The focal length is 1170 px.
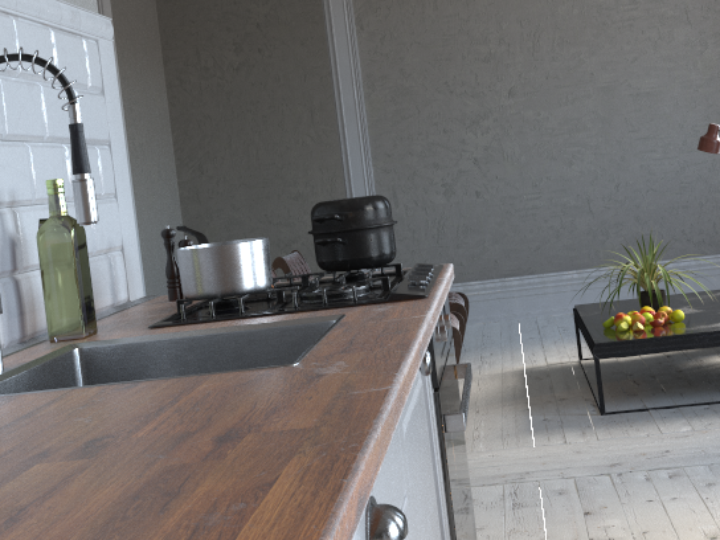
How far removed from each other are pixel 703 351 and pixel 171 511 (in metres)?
5.41

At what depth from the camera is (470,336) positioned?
7417 mm

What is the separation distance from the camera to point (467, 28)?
7.81m

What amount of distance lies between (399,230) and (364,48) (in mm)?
1267

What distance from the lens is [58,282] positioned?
6.69 ft

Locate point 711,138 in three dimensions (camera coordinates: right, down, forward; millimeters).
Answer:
(1491, -558, 4913)

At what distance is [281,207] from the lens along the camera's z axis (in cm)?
1045

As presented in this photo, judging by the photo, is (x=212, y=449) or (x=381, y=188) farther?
(x=381, y=188)

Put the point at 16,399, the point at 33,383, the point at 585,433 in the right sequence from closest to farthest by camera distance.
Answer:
the point at 16,399
the point at 33,383
the point at 585,433

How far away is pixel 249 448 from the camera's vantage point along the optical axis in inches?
40.1

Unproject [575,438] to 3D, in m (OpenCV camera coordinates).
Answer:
(0.81, 0.64, 4.47)

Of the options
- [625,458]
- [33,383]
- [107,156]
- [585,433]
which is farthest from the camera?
[585,433]

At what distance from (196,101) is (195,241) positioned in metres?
1.26

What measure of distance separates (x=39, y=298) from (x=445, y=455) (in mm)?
792

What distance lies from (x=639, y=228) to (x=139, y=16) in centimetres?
470

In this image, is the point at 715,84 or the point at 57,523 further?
the point at 715,84

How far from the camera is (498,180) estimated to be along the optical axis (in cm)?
788

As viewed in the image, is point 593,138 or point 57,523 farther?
point 593,138

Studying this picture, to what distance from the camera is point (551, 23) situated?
25.4 ft

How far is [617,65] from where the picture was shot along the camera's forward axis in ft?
25.3

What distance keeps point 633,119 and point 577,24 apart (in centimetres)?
74

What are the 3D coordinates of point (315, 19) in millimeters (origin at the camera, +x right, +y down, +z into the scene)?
(-393, -2220, 10263)

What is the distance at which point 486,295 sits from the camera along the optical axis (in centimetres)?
794
